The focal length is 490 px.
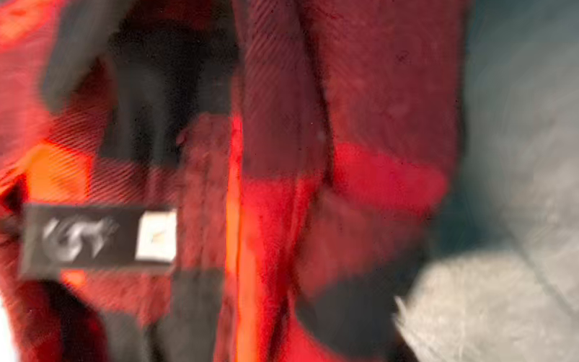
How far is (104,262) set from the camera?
11.0 centimetres

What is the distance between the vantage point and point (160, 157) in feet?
0.365

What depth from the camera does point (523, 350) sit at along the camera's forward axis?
0.202m

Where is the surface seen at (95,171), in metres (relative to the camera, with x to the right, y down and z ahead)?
(-0.047, -0.002, 0.111)

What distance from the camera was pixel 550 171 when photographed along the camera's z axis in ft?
0.574

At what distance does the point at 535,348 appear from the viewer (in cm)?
20.0

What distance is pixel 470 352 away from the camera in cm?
21.1

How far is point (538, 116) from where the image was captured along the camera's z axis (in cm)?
17.0

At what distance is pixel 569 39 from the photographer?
0.524 feet

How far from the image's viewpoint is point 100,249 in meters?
0.110
